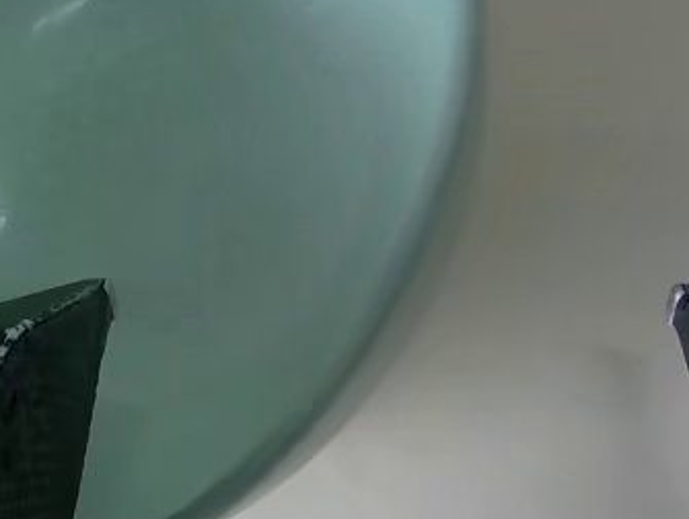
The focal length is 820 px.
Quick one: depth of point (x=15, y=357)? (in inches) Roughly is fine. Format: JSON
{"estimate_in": 3}
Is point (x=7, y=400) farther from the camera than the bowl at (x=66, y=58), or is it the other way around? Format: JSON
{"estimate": "bowl at (x=66, y=58)"}
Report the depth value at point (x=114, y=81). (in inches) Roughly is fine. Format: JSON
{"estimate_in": 6}
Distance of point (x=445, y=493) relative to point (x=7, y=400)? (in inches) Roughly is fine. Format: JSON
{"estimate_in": 3}
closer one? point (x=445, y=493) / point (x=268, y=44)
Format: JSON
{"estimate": "point (x=445, y=493)"}
